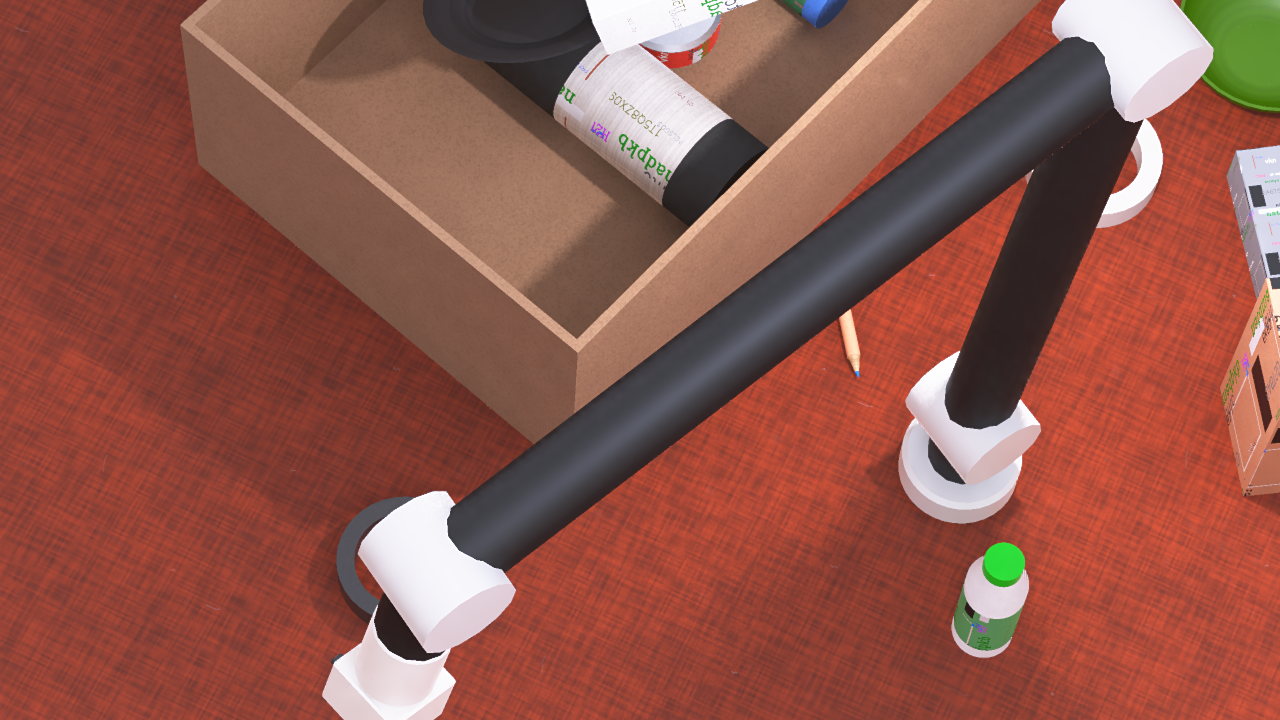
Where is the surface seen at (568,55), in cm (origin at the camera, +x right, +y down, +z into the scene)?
(-5.6, -24.0, 303.5)

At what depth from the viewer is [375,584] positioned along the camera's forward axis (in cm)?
293.3

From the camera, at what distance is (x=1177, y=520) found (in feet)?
9.785

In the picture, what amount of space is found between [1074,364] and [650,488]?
13.89 inches

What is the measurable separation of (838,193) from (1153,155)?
25.7 centimetres

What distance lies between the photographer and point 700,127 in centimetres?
301.0

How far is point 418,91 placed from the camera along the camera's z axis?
3.113 m

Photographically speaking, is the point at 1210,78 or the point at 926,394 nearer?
the point at 926,394

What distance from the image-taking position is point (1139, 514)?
2.983m

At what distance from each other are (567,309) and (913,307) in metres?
0.274

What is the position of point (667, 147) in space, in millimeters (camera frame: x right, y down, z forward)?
(21, -166, 3008)

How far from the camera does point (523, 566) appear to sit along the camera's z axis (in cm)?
294.4

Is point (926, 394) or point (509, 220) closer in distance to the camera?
point (926, 394)

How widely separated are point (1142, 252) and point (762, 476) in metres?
0.367

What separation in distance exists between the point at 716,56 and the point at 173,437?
547 millimetres

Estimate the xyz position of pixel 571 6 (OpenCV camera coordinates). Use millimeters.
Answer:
(-53, -276, 3007)

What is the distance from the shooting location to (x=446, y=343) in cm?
296.5

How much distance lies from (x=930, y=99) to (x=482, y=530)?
2.650 feet

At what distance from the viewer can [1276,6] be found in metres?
3.175

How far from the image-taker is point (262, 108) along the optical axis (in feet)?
9.461
